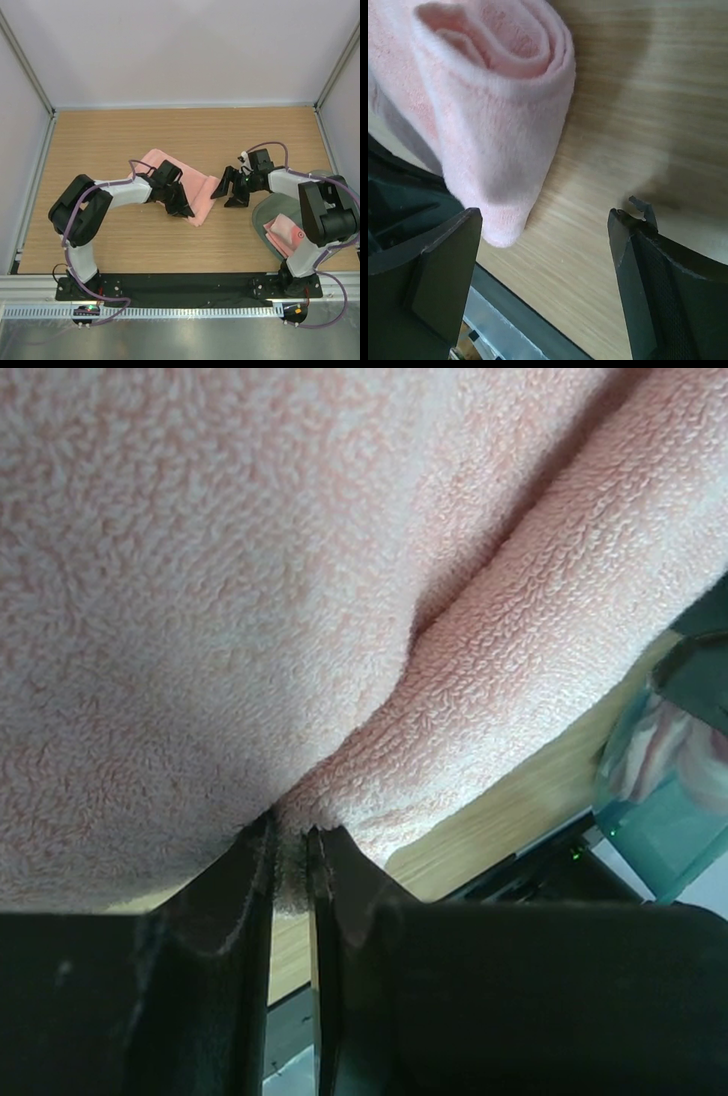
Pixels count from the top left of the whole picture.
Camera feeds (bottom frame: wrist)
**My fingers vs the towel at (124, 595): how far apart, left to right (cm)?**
That's 2.2 centimeters left.

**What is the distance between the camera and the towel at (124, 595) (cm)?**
Somewhere near 8.4 centimeters.

